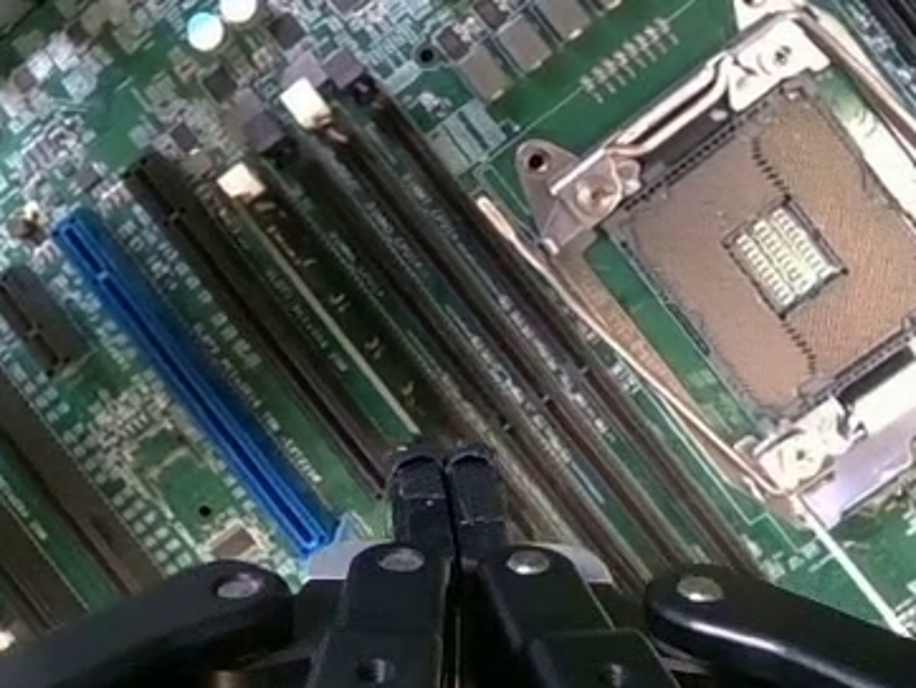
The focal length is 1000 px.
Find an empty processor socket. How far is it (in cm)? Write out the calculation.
Pixel: (788, 244)
Edge pixels: (703, 147), (864, 364)
Apparent span = √((864 - 703)² + (364 - 147)²) = 270 px
Real span ≈ 5.6 cm
Depth = focal length · real span / apparent span = 1000 · 5.6 / 270 = 20.7 cm
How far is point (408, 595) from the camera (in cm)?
10.2
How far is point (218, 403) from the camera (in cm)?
21.2
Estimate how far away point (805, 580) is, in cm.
21.2
